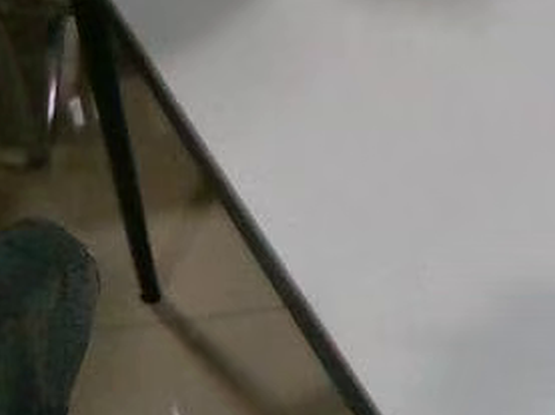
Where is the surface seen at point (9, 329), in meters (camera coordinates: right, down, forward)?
(-0.026, 0.012, 0.078)

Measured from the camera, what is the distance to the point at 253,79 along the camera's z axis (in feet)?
0.956

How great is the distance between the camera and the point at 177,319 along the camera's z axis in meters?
0.971

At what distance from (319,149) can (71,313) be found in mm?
178

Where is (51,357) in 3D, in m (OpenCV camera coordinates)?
(-0.025, 0.016, 0.089)

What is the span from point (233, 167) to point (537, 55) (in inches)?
4.59

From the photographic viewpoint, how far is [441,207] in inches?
9.78

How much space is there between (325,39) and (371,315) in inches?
4.66

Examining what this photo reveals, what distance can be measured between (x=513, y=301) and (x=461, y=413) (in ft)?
0.123

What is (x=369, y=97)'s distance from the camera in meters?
0.281

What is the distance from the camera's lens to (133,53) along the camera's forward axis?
12.28 inches

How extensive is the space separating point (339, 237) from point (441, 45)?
93 millimetres

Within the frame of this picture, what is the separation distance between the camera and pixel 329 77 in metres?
0.289

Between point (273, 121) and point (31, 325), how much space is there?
20.1 centimetres

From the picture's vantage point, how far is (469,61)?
0.942ft

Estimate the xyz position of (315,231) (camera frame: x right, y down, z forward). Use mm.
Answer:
(12, 7, 248)

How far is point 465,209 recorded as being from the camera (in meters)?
0.247

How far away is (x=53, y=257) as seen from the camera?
9.2 centimetres
